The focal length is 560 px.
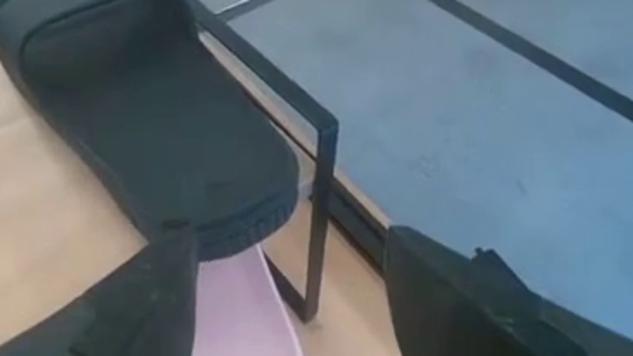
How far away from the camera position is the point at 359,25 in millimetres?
1979

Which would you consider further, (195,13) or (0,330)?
(195,13)

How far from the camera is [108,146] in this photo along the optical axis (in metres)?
0.240

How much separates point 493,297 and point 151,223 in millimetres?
165

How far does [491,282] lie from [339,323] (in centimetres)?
29.6

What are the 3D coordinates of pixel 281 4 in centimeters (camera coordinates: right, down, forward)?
(-13.4, -63.6, 205.2)

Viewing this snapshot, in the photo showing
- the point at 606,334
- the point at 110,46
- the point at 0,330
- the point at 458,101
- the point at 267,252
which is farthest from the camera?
the point at 458,101

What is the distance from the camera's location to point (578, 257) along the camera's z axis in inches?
56.43

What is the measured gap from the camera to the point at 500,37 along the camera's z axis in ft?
6.372

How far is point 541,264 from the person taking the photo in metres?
1.419

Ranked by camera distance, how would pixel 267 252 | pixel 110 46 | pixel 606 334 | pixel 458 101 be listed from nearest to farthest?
pixel 606 334
pixel 110 46
pixel 267 252
pixel 458 101

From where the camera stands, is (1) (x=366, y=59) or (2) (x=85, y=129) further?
(1) (x=366, y=59)

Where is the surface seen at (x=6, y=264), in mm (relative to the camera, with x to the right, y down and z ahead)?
(-142, 40, 238)

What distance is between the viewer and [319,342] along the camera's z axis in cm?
36.6

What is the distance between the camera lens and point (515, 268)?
1.414 metres

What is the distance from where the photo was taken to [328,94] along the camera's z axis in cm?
176.5

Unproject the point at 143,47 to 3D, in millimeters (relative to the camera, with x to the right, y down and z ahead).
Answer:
(-87, -66, 272)

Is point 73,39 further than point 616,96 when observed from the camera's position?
No

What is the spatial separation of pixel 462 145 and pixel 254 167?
1482mm

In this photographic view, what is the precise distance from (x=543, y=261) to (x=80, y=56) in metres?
1.358

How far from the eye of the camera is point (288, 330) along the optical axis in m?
0.342

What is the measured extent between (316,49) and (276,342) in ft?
5.393

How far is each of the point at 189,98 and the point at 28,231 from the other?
0.100 meters
